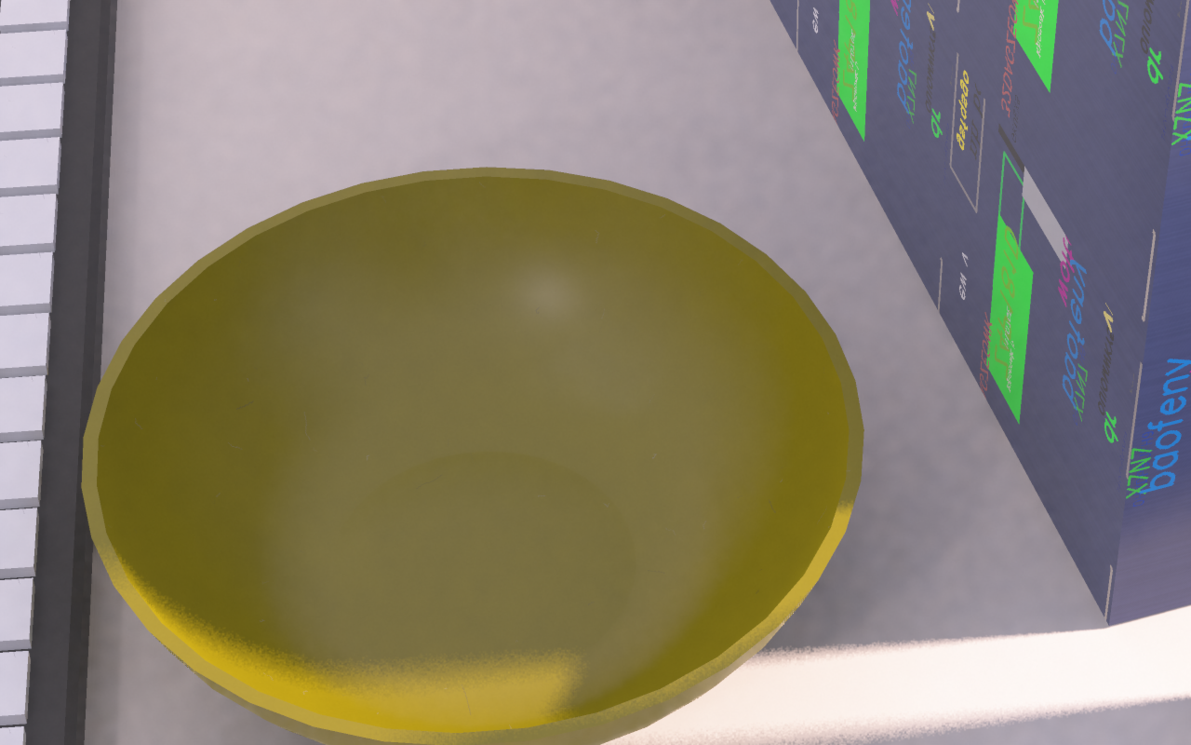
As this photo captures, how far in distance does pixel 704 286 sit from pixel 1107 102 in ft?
0.404

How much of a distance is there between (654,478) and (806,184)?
0.102 metres

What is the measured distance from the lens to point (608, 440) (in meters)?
0.726

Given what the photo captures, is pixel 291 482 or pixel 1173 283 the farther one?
pixel 291 482

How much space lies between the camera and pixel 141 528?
26.80 inches

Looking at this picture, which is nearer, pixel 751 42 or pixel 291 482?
pixel 291 482

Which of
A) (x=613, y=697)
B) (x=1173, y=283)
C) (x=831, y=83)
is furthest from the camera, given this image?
(x=831, y=83)

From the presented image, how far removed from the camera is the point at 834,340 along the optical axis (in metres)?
0.691

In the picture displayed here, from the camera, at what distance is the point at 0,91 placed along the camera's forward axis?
2.598ft

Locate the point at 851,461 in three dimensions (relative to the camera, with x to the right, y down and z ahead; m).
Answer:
(0.050, 0.017, 0.668)

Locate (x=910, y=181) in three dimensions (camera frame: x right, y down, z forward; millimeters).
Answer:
(70, -42, 754)

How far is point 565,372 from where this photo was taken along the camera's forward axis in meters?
0.733

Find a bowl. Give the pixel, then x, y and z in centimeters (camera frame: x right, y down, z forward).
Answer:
[473,460], at (-2.6, 1.9, 72.5)

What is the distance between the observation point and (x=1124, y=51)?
23.95 inches

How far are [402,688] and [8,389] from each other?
11.4 centimetres

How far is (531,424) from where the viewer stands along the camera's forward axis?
73.1 cm

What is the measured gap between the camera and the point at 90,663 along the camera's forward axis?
69.5cm

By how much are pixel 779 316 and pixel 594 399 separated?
0.049 meters
